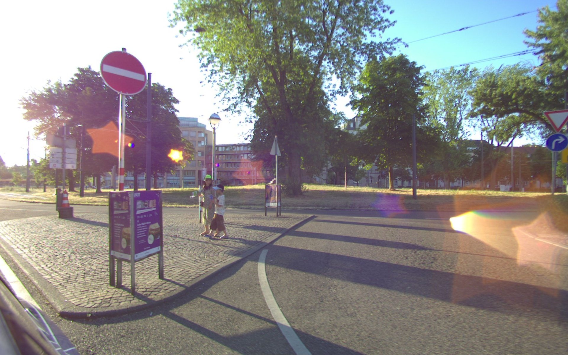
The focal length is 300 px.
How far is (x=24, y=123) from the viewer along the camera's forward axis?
42.3 meters

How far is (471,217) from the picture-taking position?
12.7 m

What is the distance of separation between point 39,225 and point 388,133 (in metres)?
27.5

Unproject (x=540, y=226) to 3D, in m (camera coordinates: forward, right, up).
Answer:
(8.60, 7.61, -1.41)

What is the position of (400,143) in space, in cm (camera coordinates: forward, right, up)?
(2859, 1172, 316)

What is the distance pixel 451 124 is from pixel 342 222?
50200 millimetres

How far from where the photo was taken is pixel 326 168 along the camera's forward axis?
23.9 m

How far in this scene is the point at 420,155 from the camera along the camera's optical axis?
2825 centimetres

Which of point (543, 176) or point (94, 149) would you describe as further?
point (543, 176)

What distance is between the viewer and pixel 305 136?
74.6ft

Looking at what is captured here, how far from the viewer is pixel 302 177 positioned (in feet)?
81.2

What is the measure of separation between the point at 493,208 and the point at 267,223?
16262 mm

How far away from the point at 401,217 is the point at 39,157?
2066 inches

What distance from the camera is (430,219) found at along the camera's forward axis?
1155 cm

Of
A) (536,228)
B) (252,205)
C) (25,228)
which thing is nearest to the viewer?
(536,228)

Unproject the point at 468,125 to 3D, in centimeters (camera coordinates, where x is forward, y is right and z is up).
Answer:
(5572, 3558, 938)

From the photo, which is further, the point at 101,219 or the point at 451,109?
the point at 451,109

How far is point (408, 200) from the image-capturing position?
2324cm

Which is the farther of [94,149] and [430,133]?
[94,149]

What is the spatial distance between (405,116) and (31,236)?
1145 inches

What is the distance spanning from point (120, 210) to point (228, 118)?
13.5 meters

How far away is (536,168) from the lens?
228ft

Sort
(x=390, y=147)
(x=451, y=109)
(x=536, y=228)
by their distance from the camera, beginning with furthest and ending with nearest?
(x=451, y=109) → (x=390, y=147) → (x=536, y=228)
